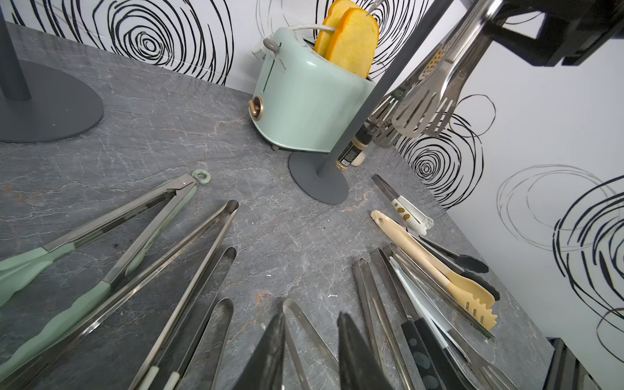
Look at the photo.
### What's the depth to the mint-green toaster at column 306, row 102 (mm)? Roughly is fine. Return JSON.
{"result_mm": 364}

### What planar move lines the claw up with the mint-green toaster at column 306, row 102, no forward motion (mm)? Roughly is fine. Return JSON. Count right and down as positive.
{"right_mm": -5, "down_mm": -56}

